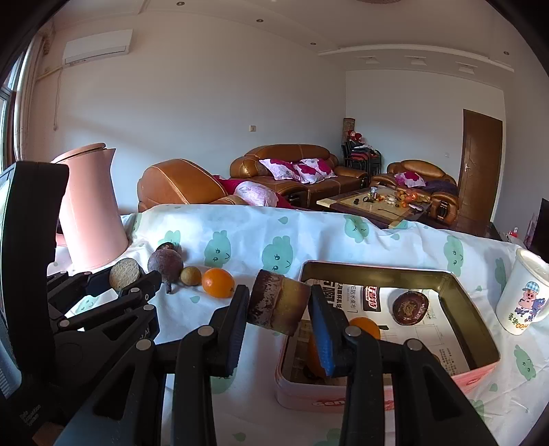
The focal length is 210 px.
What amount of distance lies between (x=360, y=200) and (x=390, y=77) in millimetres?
3583

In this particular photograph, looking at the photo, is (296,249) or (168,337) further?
(296,249)

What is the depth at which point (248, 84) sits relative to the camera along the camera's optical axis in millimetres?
2344

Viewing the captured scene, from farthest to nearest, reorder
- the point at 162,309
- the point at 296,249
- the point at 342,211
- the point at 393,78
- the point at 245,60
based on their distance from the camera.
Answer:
the point at 393,78, the point at 245,60, the point at 342,211, the point at 296,249, the point at 162,309

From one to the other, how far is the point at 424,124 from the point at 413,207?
277.7cm

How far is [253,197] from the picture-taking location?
1.336 meters

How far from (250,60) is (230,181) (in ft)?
7.202

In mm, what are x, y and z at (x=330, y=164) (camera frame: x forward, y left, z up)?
(3384, -917, 1230)

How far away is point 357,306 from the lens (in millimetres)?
224

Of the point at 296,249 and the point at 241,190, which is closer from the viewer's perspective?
the point at 296,249

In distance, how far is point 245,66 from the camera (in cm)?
217.7

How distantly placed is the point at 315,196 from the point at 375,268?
2248mm

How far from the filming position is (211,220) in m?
0.332

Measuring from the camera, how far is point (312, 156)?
10.432 feet

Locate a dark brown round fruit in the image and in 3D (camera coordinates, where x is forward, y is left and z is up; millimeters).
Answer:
[410, 307], at (186, -145, -77)

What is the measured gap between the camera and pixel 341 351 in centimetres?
6.8

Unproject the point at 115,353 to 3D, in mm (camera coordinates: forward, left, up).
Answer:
(66, 77, -56)

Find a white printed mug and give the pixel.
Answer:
[525,298]

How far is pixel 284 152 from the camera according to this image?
111.81 inches

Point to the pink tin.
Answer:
(474, 302)
